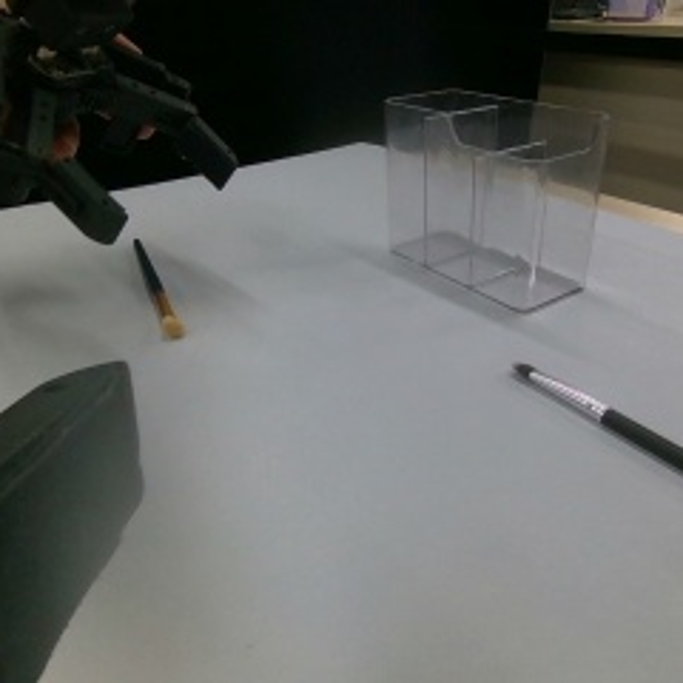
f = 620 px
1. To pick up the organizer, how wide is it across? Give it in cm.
13.1 centimeters
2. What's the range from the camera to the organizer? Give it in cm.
31.9 centimeters
